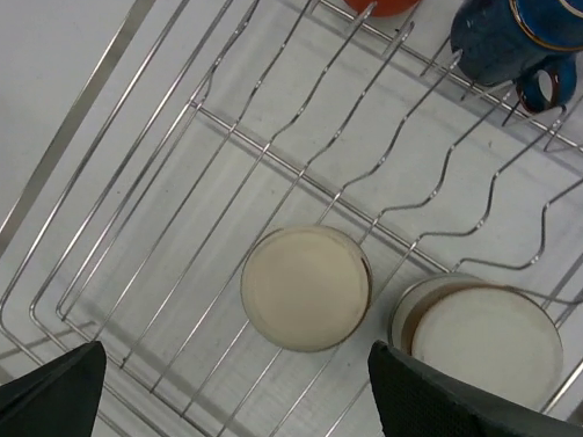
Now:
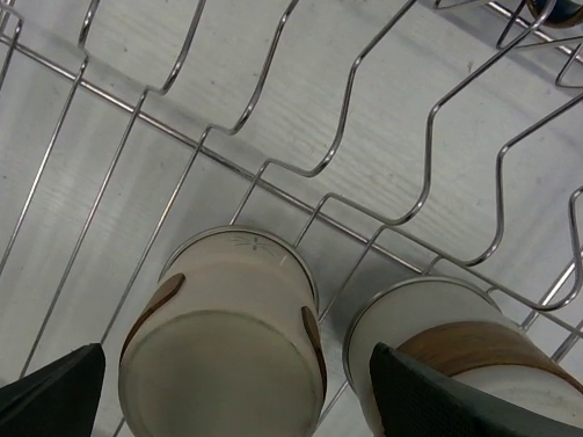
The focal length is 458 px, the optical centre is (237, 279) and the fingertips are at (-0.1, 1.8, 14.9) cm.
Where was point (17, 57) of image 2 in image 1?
[199, 115]
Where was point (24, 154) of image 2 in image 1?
[183, 177]
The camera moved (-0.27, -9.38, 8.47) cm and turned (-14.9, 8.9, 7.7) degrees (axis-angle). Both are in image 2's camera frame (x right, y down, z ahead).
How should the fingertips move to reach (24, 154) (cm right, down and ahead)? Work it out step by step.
Same point in image 1: (183, 177)
Lens distortion: small
Corrected for the turn = (183, 177) rotated by (14.9, -8.9, -7.7) degrees = (75, 50)
Disparity in y = 50 − 154 = -104 px
Pixels from centre = 50 − 279 = -229 px
Depth = (focal length × move down − pixels from centre × move ahead) / disparity = (458 × (-9.38) − (-229) × 8.47) / (-104) = (-4296.04 − (-1939.63)) / (-104) = -2356.41 / (-104) = 22.7 cm
Right of the camera ≈ -10.7 cm
Down from the camera ≈ -6.3 cm
Offset = (right, down, depth) − fingertips = (-10.7, -6.3, 22.7) − (-0.1, 1.8, 14.9) = (-10.6, -8.1, 7.8) cm
If I closed now, would that point be between the fingertips? no
